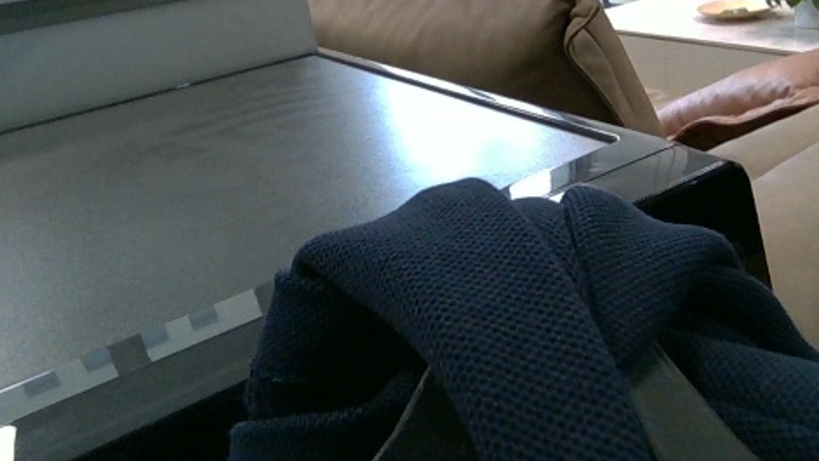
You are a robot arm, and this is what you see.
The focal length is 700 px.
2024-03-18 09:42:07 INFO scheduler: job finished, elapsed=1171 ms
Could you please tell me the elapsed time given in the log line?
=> 1171 ms
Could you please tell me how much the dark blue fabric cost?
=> Sorry, I can't tell its price.
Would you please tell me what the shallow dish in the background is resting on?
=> The dish is resting on a pale, flat surface.
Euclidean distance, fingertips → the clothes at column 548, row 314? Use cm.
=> 3.1cm
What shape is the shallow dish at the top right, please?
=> The dish looks round.
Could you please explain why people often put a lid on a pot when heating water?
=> A lid keeps heat and steam in, so the water boils sooner.
